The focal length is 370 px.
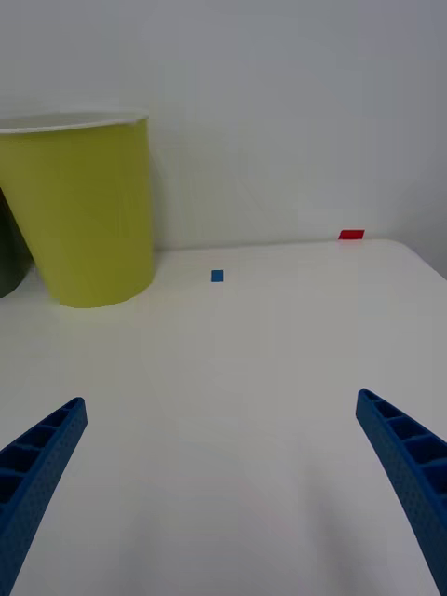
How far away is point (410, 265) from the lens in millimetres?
587

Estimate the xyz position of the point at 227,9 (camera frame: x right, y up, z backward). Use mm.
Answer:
(11, 389, -482)

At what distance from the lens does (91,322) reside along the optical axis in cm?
47.7

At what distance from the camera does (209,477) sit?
287mm

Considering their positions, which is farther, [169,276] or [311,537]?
[169,276]

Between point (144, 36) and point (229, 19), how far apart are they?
4.62 inches

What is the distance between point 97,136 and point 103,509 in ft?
1.172

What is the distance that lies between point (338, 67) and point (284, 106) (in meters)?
0.090

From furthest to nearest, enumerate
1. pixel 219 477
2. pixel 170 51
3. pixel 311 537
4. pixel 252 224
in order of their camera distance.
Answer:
1. pixel 252 224
2. pixel 170 51
3. pixel 219 477
4. pixel 311 537

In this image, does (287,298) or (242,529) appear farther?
(287,298)

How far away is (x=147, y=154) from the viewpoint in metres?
0.481

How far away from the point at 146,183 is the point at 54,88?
209 mm

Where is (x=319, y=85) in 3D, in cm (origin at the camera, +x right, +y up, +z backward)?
(14.9, 32.0, -53.8)

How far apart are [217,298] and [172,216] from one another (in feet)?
0.670

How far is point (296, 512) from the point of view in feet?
0.857

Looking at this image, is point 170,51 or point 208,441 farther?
point 170,51

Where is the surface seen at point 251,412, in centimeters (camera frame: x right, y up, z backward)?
(3.0, -10.4, -34.2)

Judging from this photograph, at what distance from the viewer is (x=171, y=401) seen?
0.356 metres

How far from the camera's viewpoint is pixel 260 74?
1.726 feet

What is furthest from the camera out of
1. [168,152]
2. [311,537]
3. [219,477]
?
[168,152]

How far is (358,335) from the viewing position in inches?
17.10

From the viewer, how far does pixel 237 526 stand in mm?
255

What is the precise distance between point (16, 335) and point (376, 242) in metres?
0.603
